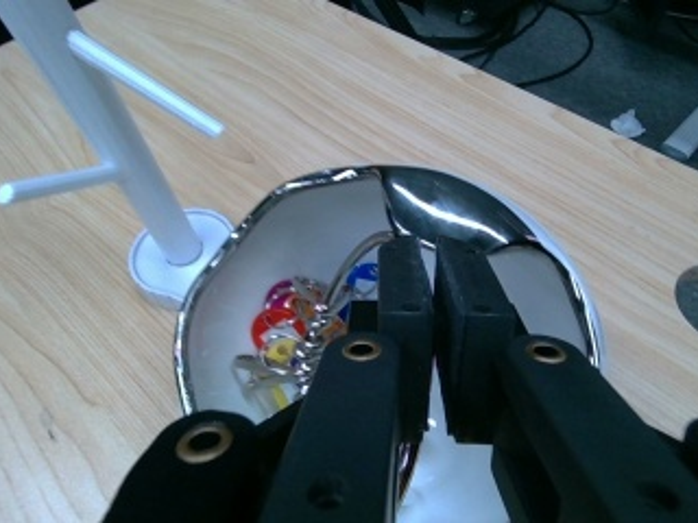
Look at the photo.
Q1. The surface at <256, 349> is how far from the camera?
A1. 18.8 cm

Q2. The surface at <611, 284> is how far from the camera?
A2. 24.3 cm

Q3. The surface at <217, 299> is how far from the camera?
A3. 17.1 cm

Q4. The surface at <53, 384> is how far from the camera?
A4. 24.6 cm

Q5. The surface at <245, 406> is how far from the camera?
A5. 17.3 cm

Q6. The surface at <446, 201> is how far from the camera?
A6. 13.5 cm

